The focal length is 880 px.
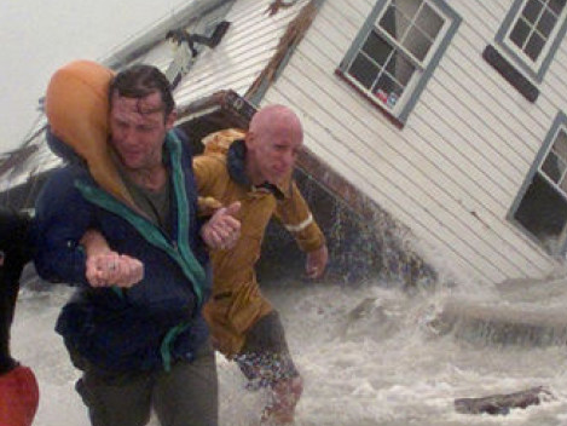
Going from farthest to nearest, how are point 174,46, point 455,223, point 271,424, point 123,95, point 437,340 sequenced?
point 174,46 → point 455,223 → point 437,340 → point 271,424 → point 123,95

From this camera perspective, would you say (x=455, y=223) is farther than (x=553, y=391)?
Yes

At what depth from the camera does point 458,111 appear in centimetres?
1123

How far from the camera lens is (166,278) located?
3458 mm

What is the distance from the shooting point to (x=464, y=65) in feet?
37.0

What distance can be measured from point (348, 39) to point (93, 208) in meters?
7.75

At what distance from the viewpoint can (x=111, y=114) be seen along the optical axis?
3.37m

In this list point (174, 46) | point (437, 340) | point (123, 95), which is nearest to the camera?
point (123, 95)

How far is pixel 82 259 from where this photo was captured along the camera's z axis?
3217 mm

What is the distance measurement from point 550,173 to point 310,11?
4.03 meters

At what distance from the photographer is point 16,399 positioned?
3.60 meters

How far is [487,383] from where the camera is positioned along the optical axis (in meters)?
6.54

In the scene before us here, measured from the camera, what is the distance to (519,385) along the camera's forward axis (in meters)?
6.32

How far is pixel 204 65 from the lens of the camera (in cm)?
1274

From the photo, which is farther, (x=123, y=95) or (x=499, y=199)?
(x=499, y=199)

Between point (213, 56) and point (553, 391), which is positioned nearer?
point (553, 391)

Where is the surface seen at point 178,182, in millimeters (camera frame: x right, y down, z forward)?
(-425, -124, 3580)

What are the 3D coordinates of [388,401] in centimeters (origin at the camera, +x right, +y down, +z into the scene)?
(73, 131, 610)

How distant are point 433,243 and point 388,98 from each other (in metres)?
1.88

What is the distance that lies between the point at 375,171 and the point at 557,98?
301 cm

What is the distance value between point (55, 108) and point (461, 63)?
865 cm

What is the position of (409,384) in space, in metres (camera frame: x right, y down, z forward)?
(0.96, 1.30, 6.63)

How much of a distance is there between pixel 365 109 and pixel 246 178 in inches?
258
